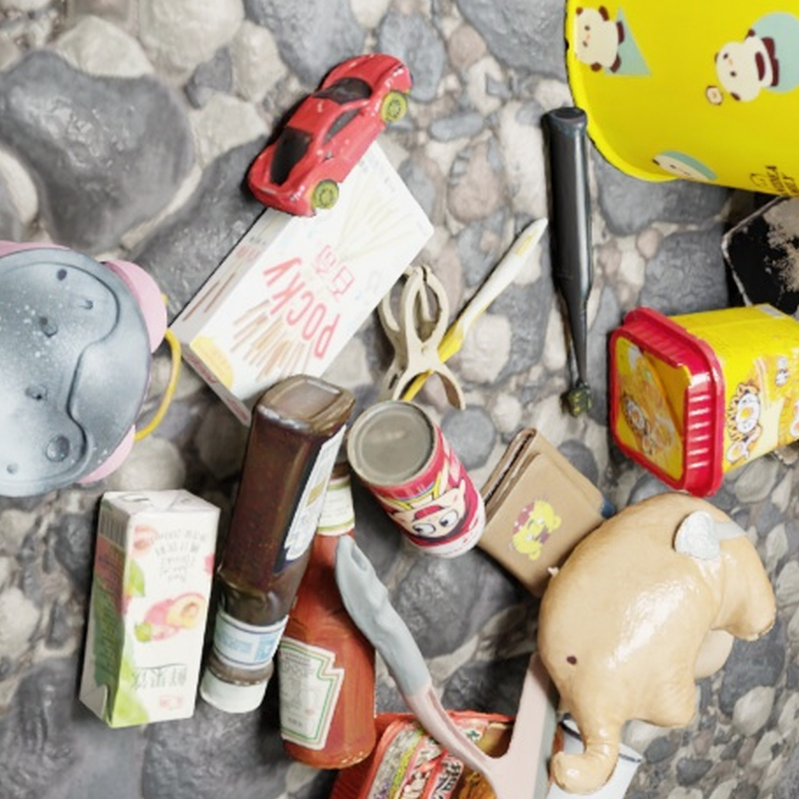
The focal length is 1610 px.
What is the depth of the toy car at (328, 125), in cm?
84.5
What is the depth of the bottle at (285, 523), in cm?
88.6
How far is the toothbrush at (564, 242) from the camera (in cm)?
104.6
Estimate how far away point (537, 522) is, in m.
1.092
